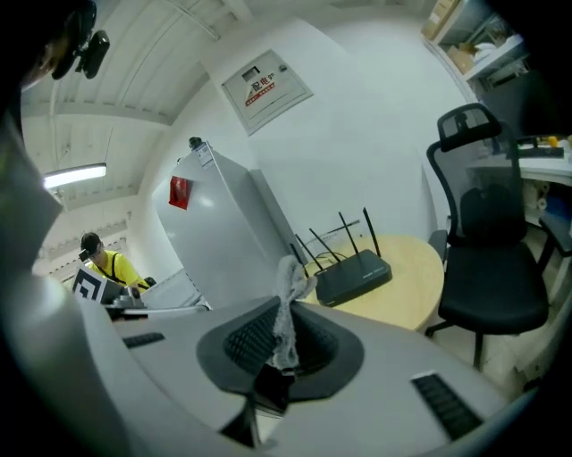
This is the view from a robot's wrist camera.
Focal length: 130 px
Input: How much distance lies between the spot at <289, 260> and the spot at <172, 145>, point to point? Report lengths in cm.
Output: approx. 193.6 cm
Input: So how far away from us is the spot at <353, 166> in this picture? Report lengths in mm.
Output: approx. 686 mm
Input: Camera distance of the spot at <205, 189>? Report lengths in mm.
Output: approx. 578 mm
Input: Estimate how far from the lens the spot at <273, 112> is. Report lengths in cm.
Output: approx. 70.0 cm
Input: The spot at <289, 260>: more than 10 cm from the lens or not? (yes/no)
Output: yes
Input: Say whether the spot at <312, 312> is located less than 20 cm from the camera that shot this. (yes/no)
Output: yes
